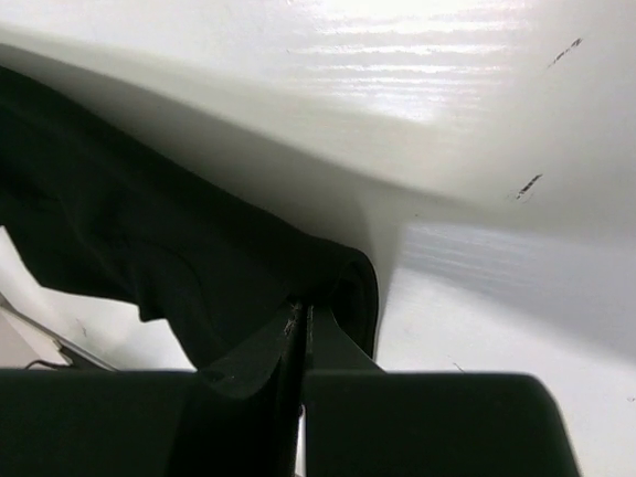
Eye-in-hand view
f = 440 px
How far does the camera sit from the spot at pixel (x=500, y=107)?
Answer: 0.110 m
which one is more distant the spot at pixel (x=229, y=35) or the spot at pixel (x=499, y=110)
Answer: the spot at pixel (x=229, y=35)
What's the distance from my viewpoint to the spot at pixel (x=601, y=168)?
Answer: 0.106 m
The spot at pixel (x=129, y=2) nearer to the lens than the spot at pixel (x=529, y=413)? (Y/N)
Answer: N
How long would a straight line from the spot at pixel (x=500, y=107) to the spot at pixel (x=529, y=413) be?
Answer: 0.096 m
